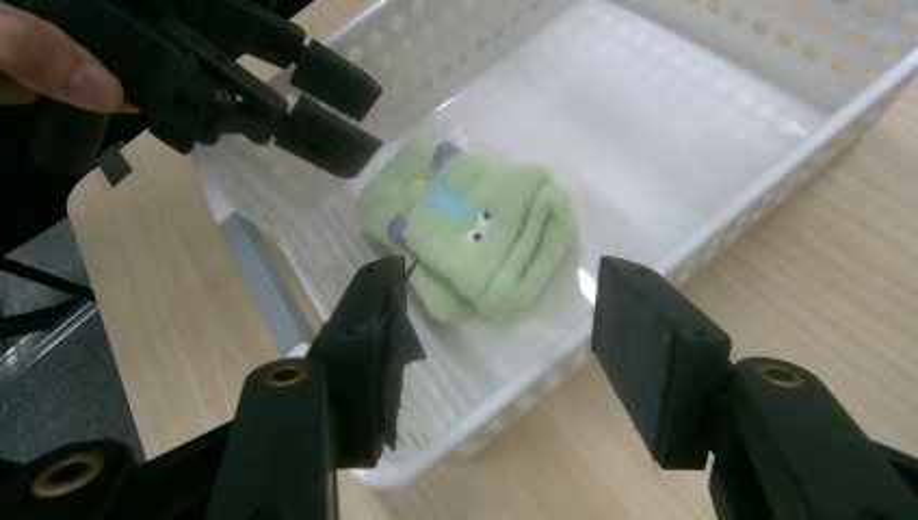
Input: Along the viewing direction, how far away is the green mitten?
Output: around 22.6 cm
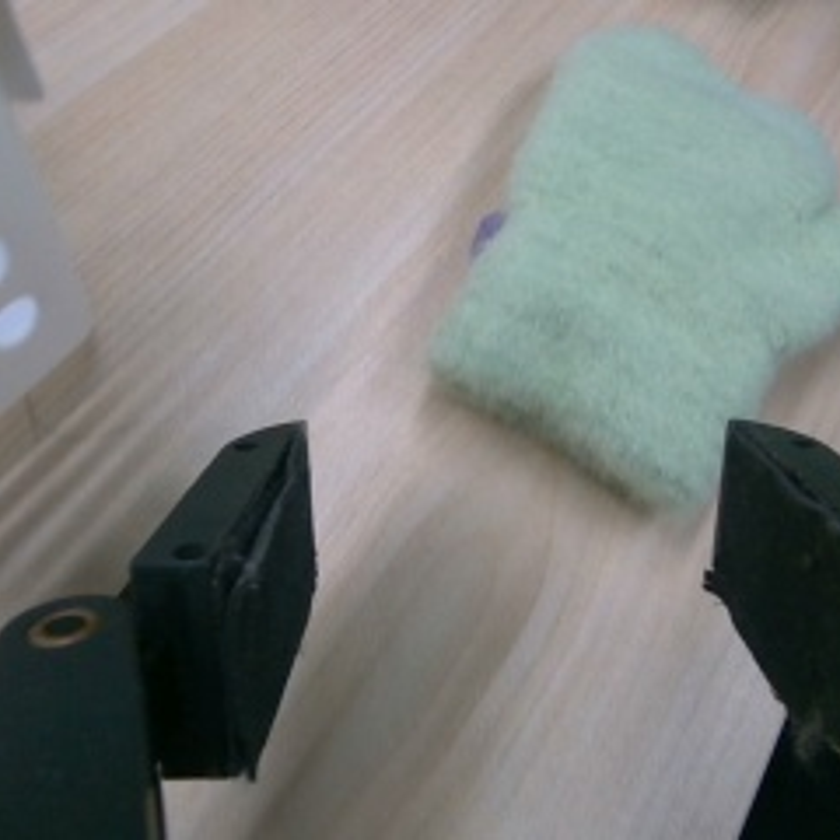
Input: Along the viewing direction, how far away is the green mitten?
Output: around 14.8 cm
